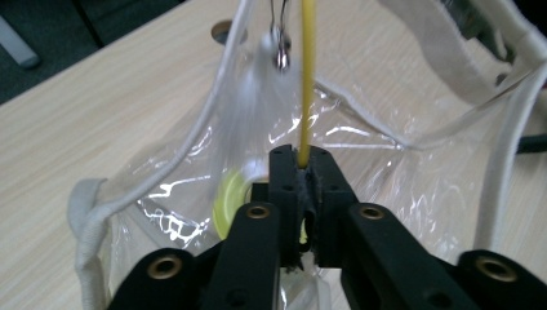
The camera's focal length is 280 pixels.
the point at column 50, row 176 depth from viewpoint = 26.8 cm.
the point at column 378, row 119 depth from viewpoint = 32.9 cm.
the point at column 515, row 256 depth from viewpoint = 27.6 cm.
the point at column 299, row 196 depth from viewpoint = 8.7 cm.
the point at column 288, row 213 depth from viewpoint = 8.4 cm.
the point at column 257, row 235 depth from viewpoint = 6.4 cm.
